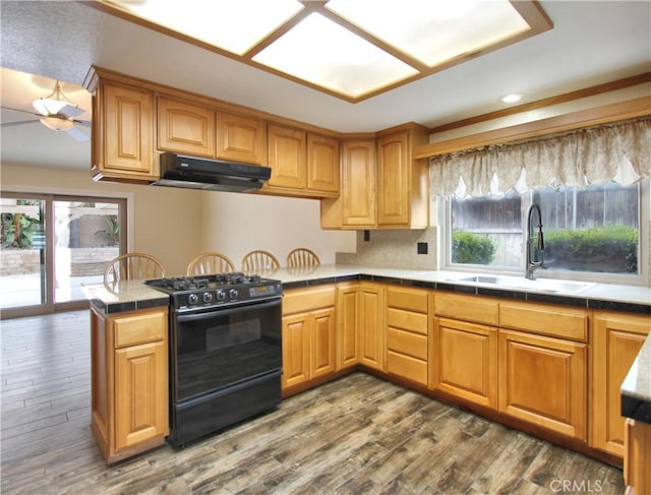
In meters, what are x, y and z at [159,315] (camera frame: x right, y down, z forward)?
(-0.93, 0.38, 2.01)

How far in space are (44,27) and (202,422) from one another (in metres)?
2.18

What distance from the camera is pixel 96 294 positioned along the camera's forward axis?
214 centimetres

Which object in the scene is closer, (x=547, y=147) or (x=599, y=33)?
(x=599, y=33)

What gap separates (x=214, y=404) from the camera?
2189 millimetres

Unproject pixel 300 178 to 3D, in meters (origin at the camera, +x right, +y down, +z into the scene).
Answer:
(-0.22, -0.61, 3.16)

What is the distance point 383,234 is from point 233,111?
1825 millimetres

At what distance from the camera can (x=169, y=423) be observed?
81.7 inches

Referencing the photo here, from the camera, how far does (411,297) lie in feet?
9.09

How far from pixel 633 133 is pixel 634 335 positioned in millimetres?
1219

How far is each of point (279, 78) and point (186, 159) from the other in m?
0.77

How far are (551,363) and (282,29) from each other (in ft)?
7.59

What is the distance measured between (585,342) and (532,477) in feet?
2.49

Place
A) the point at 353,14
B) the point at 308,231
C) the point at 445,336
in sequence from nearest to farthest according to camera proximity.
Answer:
the point at 353,14
the point at 445,336
the point at 308,231

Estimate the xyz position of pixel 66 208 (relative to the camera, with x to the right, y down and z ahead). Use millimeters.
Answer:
(-4164, -622, 5770)

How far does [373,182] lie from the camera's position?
338 centimetres

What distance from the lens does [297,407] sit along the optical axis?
2.58 meters

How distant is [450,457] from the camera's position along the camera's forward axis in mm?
1984

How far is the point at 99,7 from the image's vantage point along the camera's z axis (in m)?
1.52

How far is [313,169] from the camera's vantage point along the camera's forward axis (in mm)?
3260

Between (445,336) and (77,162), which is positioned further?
(77,162)

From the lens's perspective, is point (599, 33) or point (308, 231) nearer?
point (599, 33)

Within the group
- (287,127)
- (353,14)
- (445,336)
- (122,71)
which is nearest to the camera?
(353,14)
